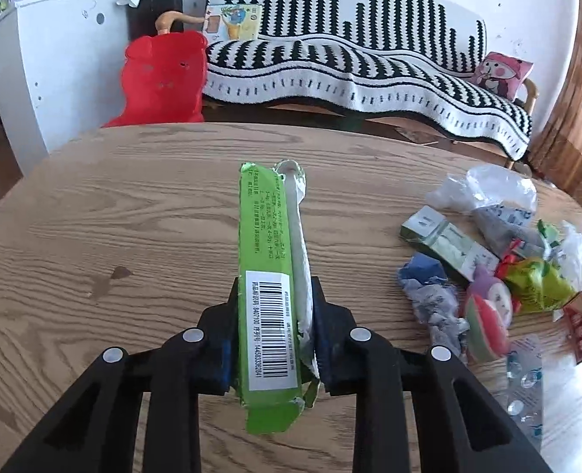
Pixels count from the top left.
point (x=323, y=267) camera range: 21.3cm.
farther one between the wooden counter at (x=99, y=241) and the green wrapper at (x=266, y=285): The wooden counter.
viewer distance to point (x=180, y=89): 73.9cm.
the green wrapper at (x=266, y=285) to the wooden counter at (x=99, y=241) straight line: 20.4cm.
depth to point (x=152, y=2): 86.9cm.
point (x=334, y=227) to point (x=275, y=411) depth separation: 16.8cm.
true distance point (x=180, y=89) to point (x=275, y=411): 93.3cm.
